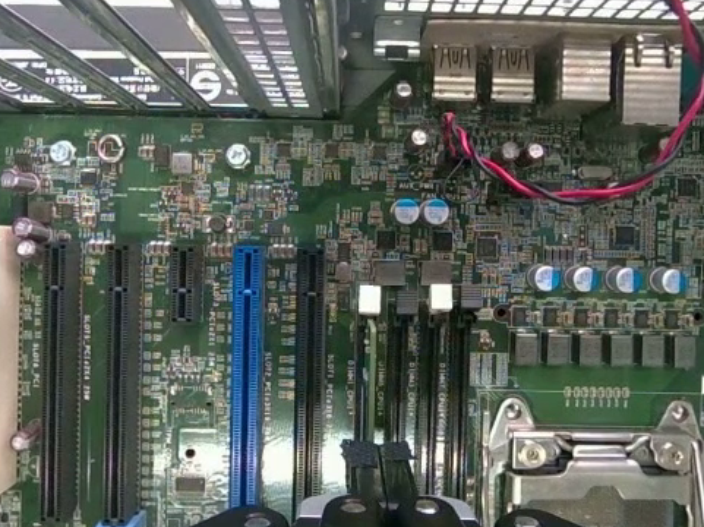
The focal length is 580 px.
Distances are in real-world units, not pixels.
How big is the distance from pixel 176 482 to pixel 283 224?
94mm

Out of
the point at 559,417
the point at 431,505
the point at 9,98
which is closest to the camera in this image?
the point at 431,505

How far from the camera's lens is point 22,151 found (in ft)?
0.62

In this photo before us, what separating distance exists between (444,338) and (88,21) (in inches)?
5.37

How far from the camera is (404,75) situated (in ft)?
0.61

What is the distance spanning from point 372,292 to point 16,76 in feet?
0.38

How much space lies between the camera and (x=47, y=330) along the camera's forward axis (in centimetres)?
18.5

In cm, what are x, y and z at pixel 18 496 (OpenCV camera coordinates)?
(-11.3, 7.9, 19.4)

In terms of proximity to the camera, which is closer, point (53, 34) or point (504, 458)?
point (53, 34)

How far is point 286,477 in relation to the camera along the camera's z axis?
194 mm

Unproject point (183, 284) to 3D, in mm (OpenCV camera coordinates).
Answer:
(-55, 7, 187)

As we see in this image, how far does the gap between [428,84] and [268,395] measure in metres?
0.12

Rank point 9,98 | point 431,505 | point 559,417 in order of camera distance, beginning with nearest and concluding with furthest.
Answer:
point 431,505 → point 9,98 → point 559,417

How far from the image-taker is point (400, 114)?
7.53 inches

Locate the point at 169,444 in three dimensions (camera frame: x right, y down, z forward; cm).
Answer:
(-6.1, 6.1, 19.4)

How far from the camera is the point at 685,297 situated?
0.637 feet

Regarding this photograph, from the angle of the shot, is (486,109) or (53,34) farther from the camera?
(486,109)

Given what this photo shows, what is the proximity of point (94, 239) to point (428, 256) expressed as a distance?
0.367ft

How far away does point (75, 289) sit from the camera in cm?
19.0

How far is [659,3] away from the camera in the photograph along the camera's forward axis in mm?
143

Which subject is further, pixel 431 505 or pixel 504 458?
pixel 504 458

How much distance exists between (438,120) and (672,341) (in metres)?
0.11

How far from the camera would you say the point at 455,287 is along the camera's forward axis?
0.19m
